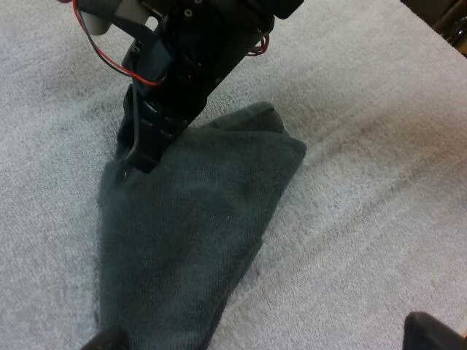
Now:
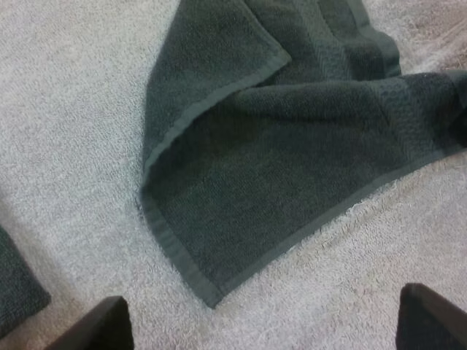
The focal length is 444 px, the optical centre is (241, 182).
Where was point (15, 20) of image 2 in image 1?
out of view
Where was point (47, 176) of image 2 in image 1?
out of view
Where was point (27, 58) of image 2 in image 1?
out of view
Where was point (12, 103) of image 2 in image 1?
out of view
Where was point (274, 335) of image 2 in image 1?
out of view
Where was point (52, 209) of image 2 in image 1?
out of view
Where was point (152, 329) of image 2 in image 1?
out of view
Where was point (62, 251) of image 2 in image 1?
out of view
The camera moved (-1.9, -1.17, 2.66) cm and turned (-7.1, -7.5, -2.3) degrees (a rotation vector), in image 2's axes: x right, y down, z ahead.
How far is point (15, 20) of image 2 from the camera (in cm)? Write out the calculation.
Match in image 1: out of view, so can't triangulate
Estimated depth ≈ 31.3 cm
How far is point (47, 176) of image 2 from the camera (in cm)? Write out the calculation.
Match in image 1: out of view, so can't triangulate
Estimated depth ≈ 29.4 cm
